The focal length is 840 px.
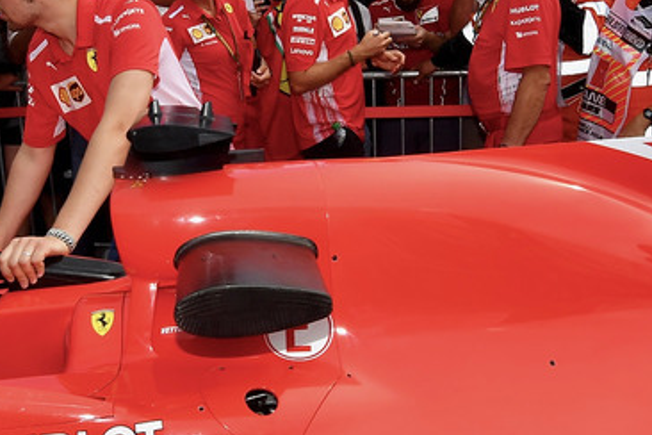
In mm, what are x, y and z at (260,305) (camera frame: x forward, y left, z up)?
(1647, 119, -167)

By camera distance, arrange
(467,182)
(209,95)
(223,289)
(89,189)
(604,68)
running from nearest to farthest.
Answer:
(223,289) < (467,182) < (89,189) < (604,68) < (209,95)

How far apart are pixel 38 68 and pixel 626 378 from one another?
2.54 meters

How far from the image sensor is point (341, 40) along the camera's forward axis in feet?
14.6

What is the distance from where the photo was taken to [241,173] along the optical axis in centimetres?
210

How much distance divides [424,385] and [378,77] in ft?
13.1

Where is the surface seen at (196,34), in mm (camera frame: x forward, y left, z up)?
(4536, 675, 975)

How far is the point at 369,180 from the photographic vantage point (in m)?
2.04

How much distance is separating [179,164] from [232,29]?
2795mm

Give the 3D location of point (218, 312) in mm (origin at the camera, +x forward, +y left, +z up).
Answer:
(1646, 199, -179)

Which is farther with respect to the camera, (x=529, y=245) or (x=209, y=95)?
(x=209, y=95)

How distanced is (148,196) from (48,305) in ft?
1.37

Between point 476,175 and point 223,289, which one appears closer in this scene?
point 223,289

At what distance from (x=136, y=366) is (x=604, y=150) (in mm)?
1237

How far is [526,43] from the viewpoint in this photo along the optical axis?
3710mm

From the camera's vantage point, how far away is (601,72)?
3.74 meters

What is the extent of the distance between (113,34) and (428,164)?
4.68 feet

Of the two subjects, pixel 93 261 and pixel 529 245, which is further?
pixel 93 261

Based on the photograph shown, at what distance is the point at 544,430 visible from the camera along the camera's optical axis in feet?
5.60

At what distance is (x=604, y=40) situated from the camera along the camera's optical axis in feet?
12.1

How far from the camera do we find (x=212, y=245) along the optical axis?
1862 mm

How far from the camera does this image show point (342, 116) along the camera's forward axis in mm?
4566

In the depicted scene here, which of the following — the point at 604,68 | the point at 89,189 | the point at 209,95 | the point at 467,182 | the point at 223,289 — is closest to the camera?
the point at 223,289
